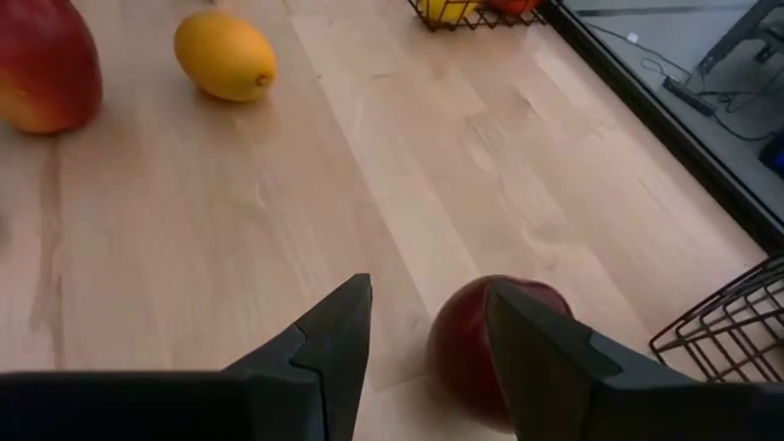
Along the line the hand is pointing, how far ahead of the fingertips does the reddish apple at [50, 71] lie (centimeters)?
14.5cm forward.
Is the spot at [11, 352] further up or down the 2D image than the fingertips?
The spot at [11, 352] is further down in the 2D image.
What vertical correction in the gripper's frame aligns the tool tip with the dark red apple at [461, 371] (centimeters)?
Go 6.1cm down.
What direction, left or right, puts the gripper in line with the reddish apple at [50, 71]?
Looks like left.
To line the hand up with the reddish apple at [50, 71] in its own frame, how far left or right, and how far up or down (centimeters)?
Go 20.8cm left and 5.7cm up.
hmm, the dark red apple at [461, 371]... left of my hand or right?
Right, no doubt.
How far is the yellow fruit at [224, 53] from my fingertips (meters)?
Around 0.244m, I'd say.
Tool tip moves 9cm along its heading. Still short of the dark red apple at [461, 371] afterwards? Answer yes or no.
no
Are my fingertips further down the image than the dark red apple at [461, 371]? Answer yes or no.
No.
